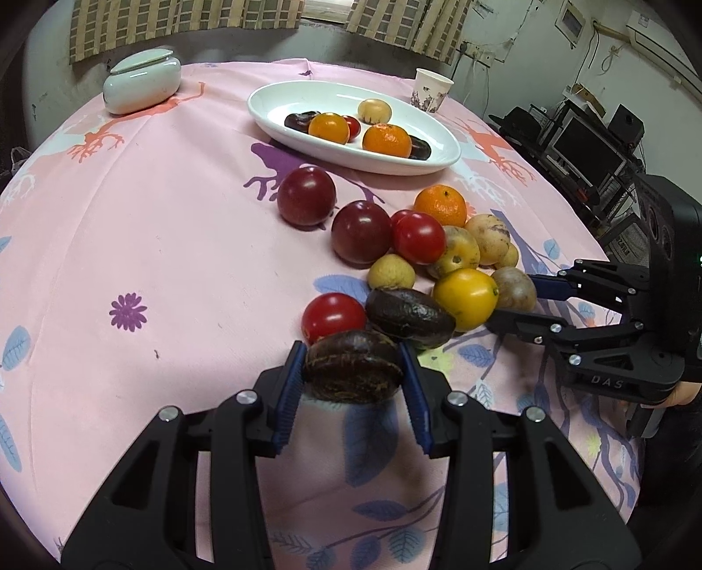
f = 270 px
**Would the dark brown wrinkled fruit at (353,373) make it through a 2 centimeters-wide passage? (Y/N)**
N.

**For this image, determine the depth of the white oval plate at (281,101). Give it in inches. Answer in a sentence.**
The camera is separated from the white oval plate at (281,101) by 11.2 inches.

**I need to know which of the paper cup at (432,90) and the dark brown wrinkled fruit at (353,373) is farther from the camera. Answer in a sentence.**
Out of the paper cup at (432,90) and the dark brown wrinkled fruit at (353,373), the one further from the camera is the paper cup.

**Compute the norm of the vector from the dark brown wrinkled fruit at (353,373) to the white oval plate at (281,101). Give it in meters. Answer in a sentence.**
The estimated distance from the white oval plate at (281,101) to the dark brown wrinkled fruit at (353,373) is 0.334 meters.

